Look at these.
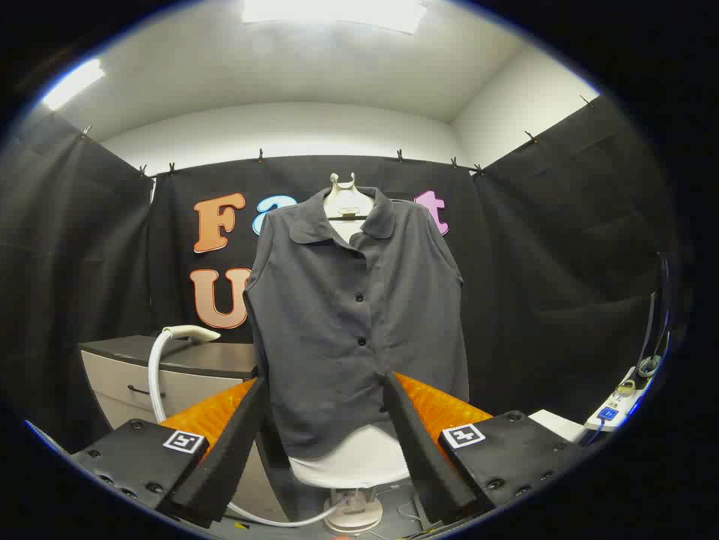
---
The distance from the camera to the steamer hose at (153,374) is 32.0 cm.
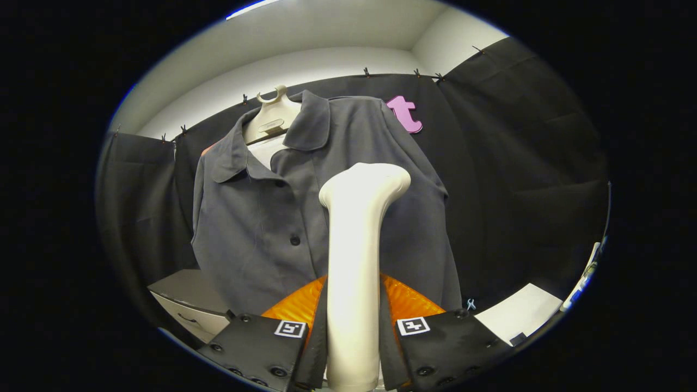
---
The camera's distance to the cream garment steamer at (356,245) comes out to 11.2 cm.
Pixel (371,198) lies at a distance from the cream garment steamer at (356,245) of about 4.3 cm.
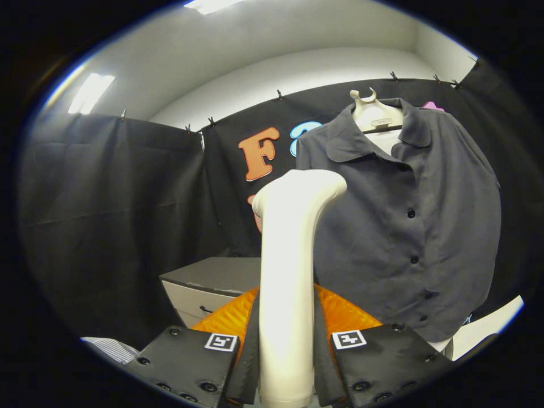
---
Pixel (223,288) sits 42.7 cm from the camera.
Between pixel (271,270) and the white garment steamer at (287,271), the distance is 1.0 cm.
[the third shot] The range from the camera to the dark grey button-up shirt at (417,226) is 24.7 cm.
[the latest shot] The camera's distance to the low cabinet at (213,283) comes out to 46.8 cm.
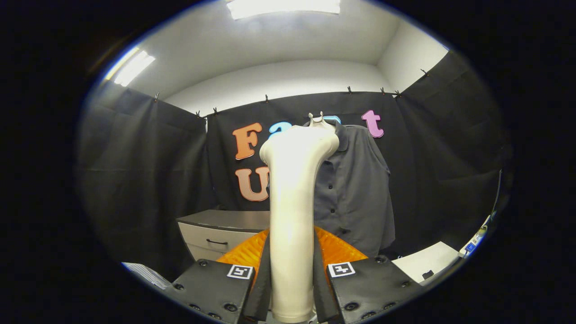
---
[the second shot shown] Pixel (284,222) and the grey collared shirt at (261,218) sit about 3.9 cm from each other.
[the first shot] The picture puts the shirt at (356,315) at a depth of 46.3 cm.
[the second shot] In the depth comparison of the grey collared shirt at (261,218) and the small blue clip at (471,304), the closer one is the grey collared shirt.
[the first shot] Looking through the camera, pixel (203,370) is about 37.7 cm away.
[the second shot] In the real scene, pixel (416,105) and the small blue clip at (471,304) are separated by 163.0 cm, point to point.
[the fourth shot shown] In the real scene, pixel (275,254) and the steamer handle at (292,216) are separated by 3.6 cm, point to point.
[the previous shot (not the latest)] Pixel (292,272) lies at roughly 10.2 cm from the camera.
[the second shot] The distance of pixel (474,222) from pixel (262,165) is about 115.5 cm.
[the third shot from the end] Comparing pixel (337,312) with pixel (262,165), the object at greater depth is pixel (262,165).
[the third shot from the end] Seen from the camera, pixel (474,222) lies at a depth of 93.3 cm.
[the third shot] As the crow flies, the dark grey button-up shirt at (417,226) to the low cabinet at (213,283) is 52.3 cm.
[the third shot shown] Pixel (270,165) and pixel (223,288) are 84.2 cm apart.
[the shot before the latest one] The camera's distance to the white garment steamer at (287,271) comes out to 10.3 cm.
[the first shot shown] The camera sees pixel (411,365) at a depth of 44.5 cm.
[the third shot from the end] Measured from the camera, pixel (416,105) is 94.1 cm away.
